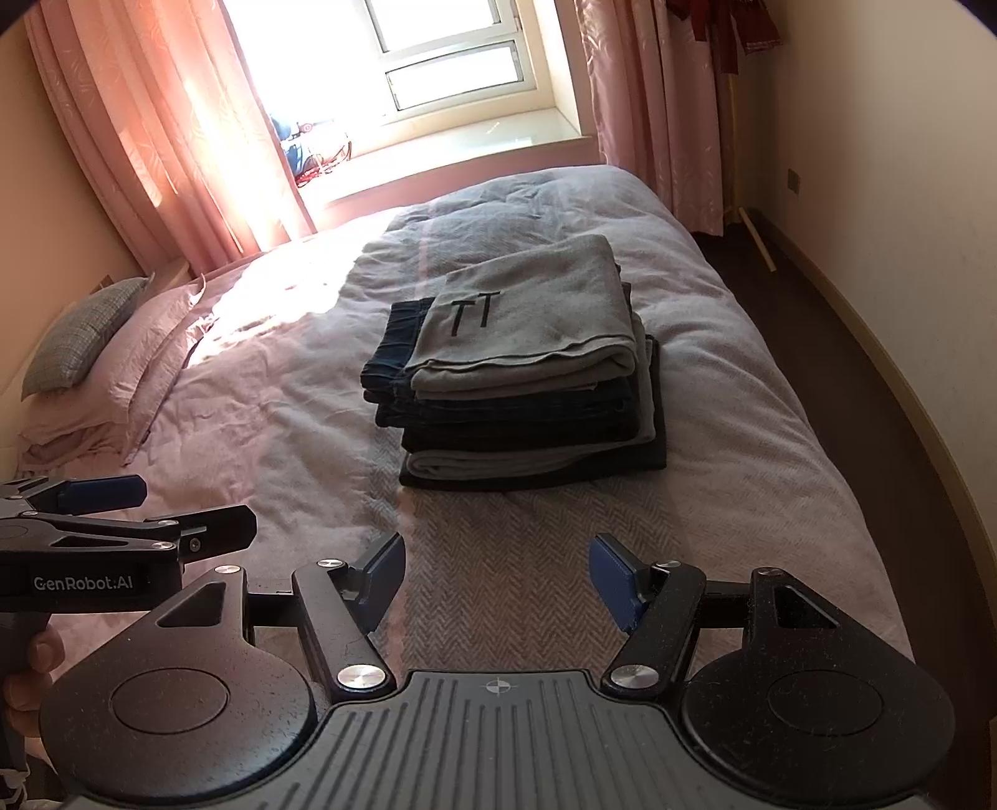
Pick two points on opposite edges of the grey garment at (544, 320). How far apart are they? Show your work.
Actual size ≈ 23.5 cm
Edges: (412, 355), (626, 300)
Apparent size = sqrt((626 - 412)^2 + (355 - 300)^2) = 221 px
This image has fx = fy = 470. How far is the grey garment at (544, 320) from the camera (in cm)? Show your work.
Distance = focal length * actual size / apparent size = 470 * 23.5 / 221 = 50.0 cm
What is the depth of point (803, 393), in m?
1.14
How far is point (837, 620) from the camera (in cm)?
6.2
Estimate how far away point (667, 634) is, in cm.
6.8
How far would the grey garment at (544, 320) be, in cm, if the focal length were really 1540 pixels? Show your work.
Distance = focal length * actual size / apparent size = 1540 * 23.5 / 221 = 163.8 cm
